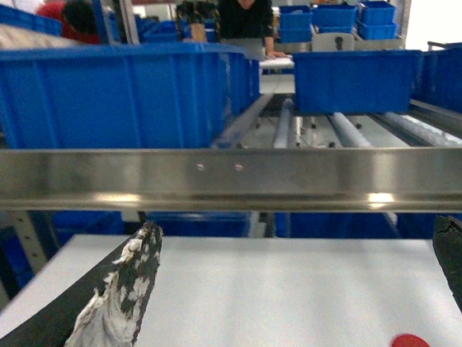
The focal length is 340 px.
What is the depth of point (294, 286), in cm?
47.1
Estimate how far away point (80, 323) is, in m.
0.064
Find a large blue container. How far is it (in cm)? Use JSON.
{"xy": [119, 107], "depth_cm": 47.7}
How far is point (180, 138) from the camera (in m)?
0.479
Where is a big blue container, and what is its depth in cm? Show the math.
Location: (348, 82)
Endpoints: (295, 83), (414, 81)
Apparent span = √((414 - 295)² + (83 - 81)²) = 119 px
Physical span ≈ 32.1 cm
Distance = focal length × physical span / apparent span = 340 × 32.1 / 119 = 91.7 cm
